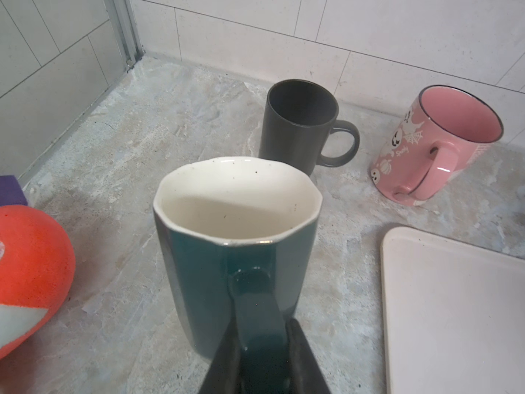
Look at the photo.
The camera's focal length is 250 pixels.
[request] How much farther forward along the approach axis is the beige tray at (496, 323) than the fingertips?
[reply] 10.3 cm
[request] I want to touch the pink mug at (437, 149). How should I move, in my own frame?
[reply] 17.9 cm right, 0.3 cm up, 17.5 cm forward
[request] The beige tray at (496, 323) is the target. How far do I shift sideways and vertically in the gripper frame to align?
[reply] 24.3 cm right, 14.7 cm down
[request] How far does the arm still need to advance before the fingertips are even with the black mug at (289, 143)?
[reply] 20.2 cm
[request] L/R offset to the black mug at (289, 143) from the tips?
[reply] 3.1 cm right
